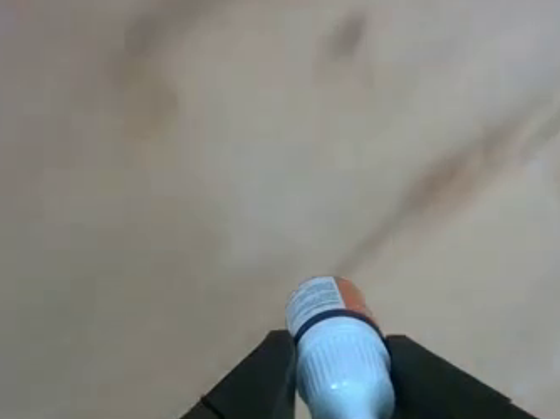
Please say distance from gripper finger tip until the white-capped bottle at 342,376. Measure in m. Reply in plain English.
The distance from the fingertips to the white-capped bottle at 342,376 is 0.021 m.
